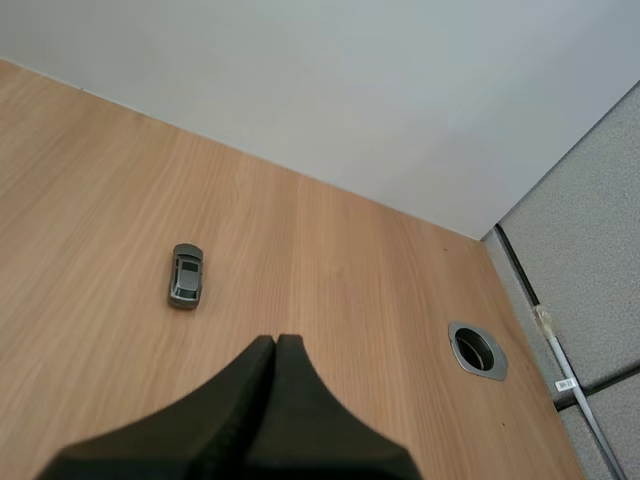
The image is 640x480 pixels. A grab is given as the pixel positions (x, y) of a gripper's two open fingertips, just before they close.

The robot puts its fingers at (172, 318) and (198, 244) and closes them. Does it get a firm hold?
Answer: Yes

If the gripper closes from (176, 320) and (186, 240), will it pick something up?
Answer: Yes

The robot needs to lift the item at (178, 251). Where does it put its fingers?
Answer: [[157, 273], [210, 280]]

